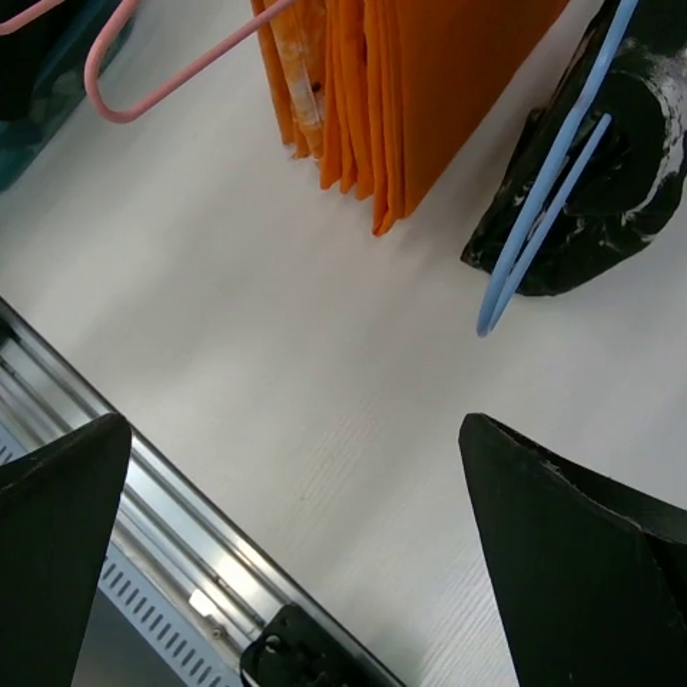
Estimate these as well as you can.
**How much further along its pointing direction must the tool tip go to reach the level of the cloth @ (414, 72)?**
Roughly 0.252 metres.

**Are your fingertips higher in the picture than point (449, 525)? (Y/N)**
Y.

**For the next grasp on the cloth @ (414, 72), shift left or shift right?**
Right.

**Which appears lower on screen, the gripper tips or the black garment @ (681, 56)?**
The gripper tips.

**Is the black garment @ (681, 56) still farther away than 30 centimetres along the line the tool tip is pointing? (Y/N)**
N.

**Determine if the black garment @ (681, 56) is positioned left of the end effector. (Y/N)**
N.

